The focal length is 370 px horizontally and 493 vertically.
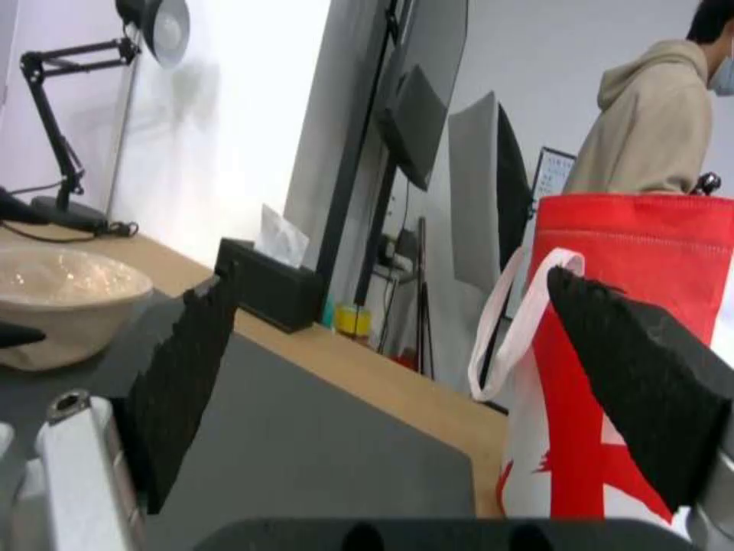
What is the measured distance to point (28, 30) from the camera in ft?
3.588

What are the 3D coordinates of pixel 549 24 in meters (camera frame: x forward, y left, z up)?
(2.846, -1.377, 1.449)

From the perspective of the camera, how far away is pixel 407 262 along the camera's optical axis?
2.808 m

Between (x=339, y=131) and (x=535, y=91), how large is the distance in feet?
7.708

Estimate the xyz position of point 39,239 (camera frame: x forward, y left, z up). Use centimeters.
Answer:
(69.5, 61.6, 5.4)

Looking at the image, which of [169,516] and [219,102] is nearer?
[169,516]

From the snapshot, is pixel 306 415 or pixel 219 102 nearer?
pixel 306 415

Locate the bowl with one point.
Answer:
[61,298]

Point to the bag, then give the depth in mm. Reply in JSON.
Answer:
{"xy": [642, 264], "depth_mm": 257}

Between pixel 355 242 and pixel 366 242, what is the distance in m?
0.164

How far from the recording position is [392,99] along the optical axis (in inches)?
32.49

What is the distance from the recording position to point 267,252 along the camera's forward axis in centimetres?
82.5

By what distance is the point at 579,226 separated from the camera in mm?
295

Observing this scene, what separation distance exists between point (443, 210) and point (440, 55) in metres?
1.916

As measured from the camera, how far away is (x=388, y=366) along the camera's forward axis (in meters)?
0.806

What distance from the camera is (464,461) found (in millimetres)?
553

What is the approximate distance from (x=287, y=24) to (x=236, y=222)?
1.298ft

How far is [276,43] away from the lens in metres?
0.942

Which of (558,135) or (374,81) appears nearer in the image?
(374,81)
